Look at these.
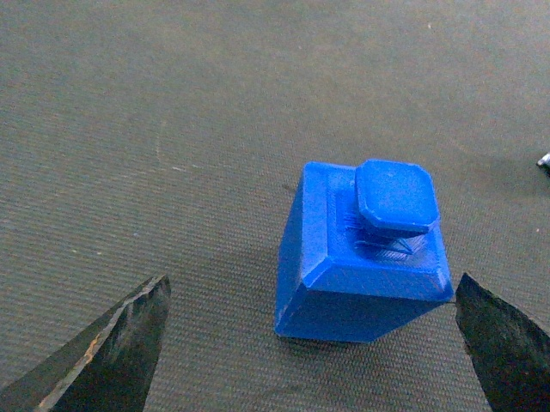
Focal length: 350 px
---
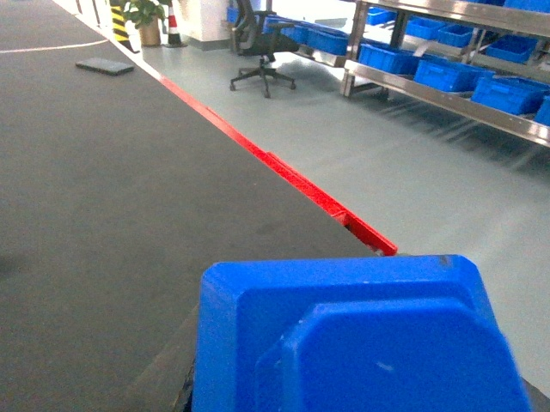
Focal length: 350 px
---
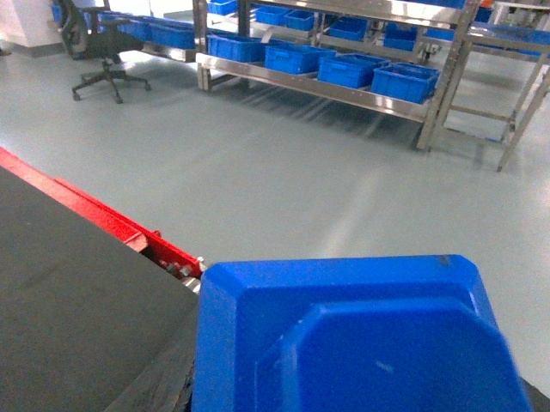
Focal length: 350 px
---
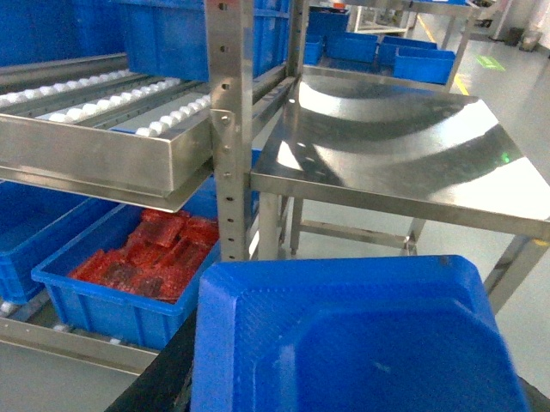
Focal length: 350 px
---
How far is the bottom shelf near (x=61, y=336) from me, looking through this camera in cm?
About 79.6 cm from the camera.

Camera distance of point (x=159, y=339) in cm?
76.5 cm.

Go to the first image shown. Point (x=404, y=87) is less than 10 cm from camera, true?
nope

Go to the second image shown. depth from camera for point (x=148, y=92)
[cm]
Maybe 91.6 cm.

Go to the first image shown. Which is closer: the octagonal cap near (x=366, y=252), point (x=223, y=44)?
The octagonal cap near (x=366, y=252).

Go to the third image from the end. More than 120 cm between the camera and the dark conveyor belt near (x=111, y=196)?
nope

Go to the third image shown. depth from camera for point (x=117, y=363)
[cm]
It's 34.0 cm away.

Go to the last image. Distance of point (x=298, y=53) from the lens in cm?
104.8 cm from the camera.

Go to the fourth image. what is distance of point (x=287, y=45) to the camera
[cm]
105.9 cm from the camera.

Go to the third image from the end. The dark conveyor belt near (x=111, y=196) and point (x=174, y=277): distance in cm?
They're about 21.2 cm apart.

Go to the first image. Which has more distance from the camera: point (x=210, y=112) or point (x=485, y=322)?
Point (x=210, y=112) is the farther one.

